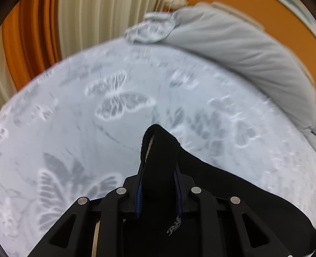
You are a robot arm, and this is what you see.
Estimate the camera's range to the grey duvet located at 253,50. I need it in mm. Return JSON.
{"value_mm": 332}
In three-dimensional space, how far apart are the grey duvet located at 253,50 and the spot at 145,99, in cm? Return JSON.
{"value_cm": 48.3}
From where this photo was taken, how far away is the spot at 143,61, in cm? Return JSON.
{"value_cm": 31.2}
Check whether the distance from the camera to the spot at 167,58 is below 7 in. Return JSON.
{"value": false}
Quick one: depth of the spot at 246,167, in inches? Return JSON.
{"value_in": 7.0}
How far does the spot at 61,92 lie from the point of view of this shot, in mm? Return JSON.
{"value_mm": 194}
